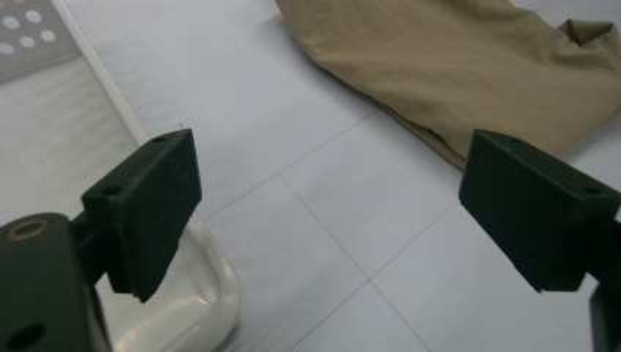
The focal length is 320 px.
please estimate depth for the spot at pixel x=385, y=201 21.8 centimetres.
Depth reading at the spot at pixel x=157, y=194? 7.5 centimetres.
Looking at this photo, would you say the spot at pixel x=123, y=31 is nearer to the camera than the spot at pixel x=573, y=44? Nope.
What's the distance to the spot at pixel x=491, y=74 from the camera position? 23.5 centimetres.
